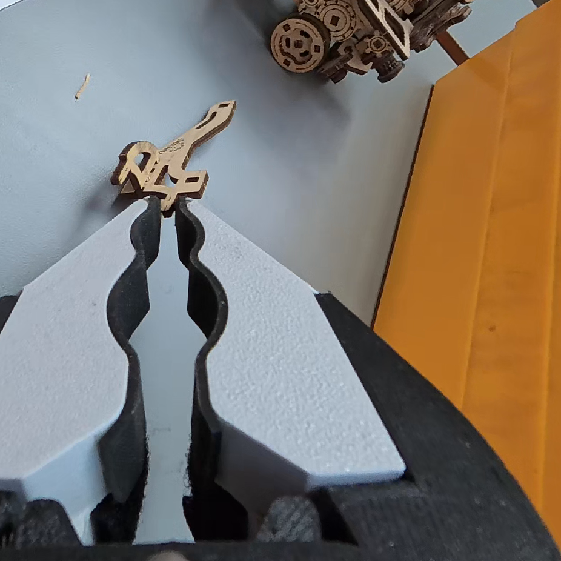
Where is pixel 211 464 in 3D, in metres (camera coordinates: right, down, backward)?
(-0.012, 0.029, -0.079)

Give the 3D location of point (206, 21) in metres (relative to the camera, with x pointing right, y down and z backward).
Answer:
(-0.035, -0.117, -0.209)

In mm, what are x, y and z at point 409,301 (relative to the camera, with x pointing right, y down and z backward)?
(51, 7, -229)

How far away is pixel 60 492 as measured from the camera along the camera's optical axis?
63mm

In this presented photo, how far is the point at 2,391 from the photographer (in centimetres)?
7.0

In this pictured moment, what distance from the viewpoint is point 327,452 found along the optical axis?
0.072 m

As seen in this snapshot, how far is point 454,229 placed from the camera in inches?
9.14

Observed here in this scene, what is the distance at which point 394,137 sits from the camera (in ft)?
0.942

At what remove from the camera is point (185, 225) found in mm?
120

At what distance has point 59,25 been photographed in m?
0.159

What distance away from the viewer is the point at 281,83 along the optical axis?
23.3 centimetres

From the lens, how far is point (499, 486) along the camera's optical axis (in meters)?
0.073
